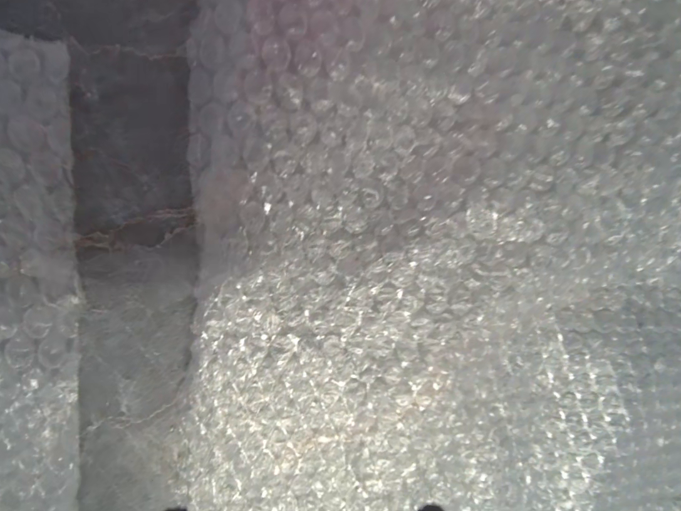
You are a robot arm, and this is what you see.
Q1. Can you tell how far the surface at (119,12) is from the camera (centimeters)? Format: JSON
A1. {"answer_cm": 13.4}

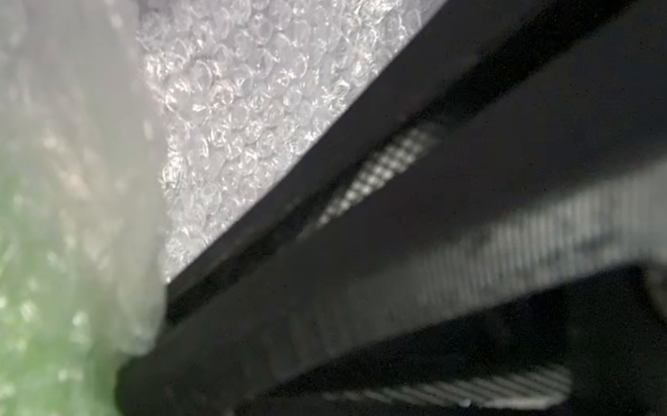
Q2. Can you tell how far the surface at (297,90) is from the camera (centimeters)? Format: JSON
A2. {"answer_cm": 20.7}

